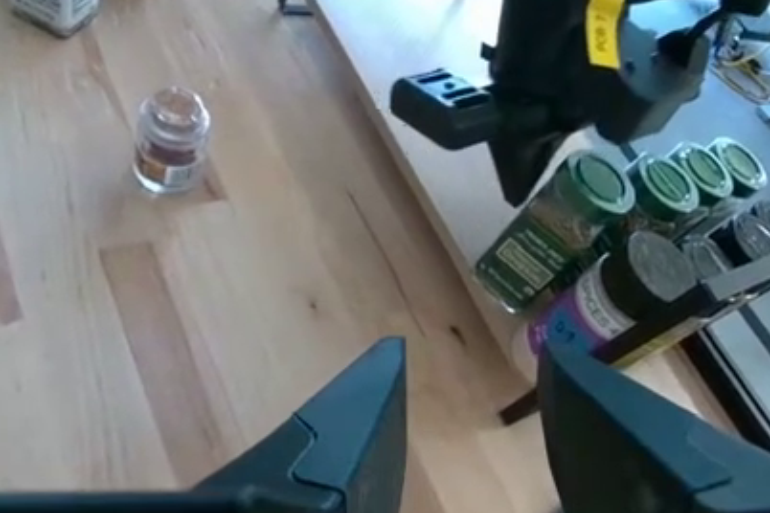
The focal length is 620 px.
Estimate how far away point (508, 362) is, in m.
0.395
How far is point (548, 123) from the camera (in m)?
0.345
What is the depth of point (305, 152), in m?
0.465
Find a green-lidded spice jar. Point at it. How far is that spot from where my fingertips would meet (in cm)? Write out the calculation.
Where the fingertips would meet: at (477, 361), depth ≈ 10.9 cm
Green-lidded spice jar: at (587, 196), depth ≈ 33.0 cm
Forward = object depth - fingertip depth = 33.0 - 10.9 = 22.1 cm
Right of the fingertips ≈ 8.0 cm
Down from the fingertips ≈ -5.0 cm
Straight-line distance = √(forward² + right² + down²) = √(22.1² + 8.0² + (-5.0)²) = 24.0 cm
